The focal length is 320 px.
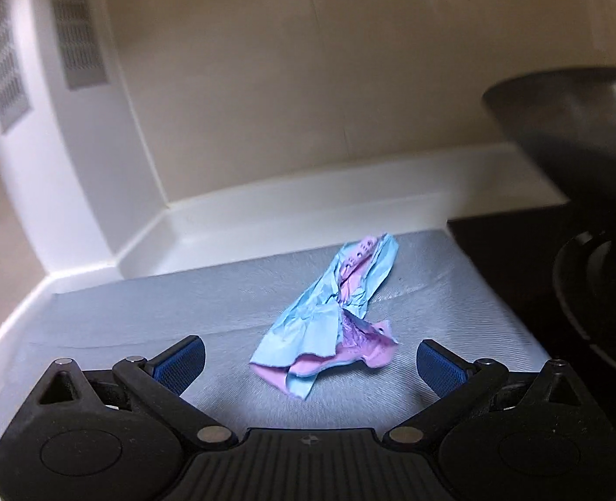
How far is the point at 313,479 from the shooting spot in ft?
0.14

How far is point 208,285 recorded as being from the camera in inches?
11.80

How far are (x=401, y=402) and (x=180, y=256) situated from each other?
0.38 metres

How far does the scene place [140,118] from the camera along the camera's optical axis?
1.311 ft

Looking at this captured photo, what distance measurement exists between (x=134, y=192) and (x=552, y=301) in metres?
0.48

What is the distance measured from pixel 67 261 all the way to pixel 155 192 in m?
0.17

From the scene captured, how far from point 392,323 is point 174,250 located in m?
0.36

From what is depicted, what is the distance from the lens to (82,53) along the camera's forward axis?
29.1cm

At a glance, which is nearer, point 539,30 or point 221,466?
point 221,466

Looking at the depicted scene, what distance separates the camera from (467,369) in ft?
0.29

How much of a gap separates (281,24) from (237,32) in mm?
56

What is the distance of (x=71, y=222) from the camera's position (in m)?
0.32

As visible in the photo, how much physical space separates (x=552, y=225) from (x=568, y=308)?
0.439 ft

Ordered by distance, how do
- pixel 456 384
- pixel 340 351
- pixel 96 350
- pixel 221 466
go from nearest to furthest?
pixel 221 466 < pixel 456 384 < pixel 340 351 < pixel 96 350

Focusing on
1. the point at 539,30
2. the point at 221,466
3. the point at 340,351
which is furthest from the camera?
the point at 539,30

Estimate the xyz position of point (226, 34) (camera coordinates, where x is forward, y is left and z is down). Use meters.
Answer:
(0.339, 0.104, -0.274)

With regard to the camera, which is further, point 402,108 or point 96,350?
point 402,108

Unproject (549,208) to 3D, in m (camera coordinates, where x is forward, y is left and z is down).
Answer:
(0.285, -0.264, -0.049)

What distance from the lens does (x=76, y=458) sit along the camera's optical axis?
39mm

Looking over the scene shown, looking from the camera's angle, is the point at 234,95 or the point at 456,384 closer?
the point at 456,384

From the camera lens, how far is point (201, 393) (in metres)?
0.20

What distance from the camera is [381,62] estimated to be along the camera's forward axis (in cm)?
34.5

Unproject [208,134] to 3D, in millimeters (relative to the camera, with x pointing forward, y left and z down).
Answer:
(408, 135, -158)
